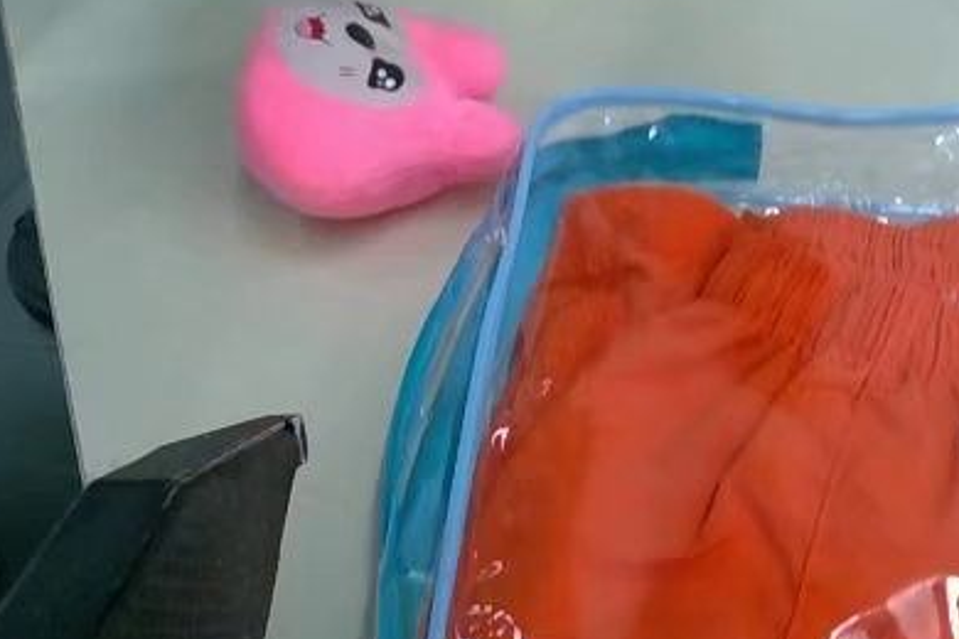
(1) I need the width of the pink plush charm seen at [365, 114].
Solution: About 79 millimetres.
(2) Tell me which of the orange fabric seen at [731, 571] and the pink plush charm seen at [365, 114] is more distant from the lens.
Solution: The farther one is the pink plush charm.
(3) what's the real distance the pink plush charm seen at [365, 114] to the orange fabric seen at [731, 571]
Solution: I'd say 176 millimetres.
